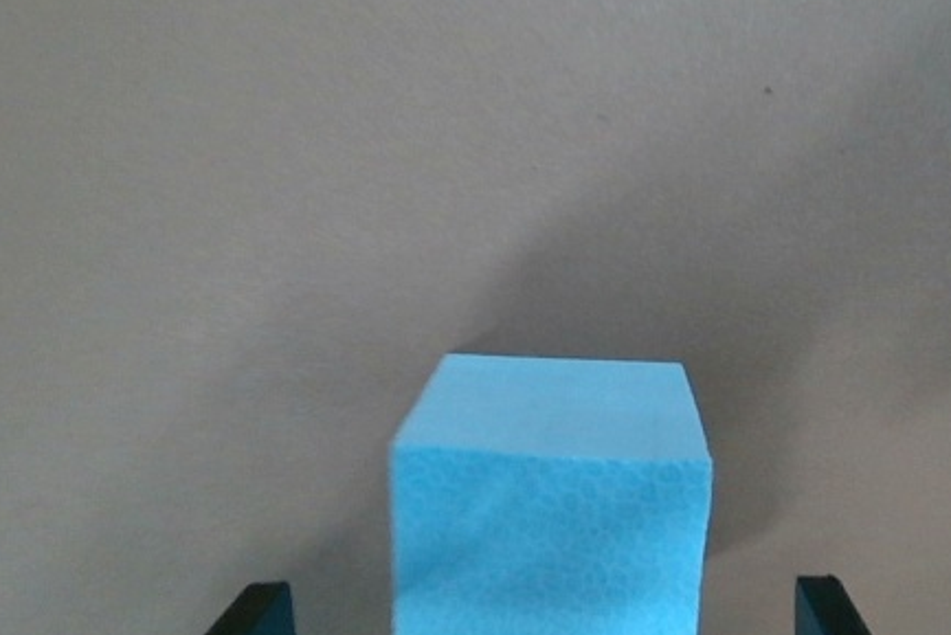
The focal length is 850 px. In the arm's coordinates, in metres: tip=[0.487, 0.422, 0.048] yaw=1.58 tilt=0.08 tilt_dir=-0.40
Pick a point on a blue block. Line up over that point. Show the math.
Blue block: at (552, 556)
Going straight down, the gripper lands at: (546, 594)
Gap right in the picture: about 0.003 m
Gap up in the picture: about 0.020 m
Picture right, in the arm's axes = (cos(yaw), sin(yaw)) = (cos(1.58), sin(1.58)) = (-0.009, 1.000)
Picture up, in the arm's axes = (-sin(yaw), cos(yaw)) = (-1.000, -0.009)
Move = gap right * picture right + gap up * picture up = 0.003 * (-0.009, 1.000) + 0.020 * (-1.000, -0.009) = (-0.020, 0.003) m
Goal = tip + move = (0.487, 0.422) + (-0.020, 0.003) = (0.467, 0.425) m
Distance to move = sqrt((-0.020)^2 + 0.003^2) = 0.02022 m
Already lined up (within 0.02 m)? 0.02022 >= 0.02, so no
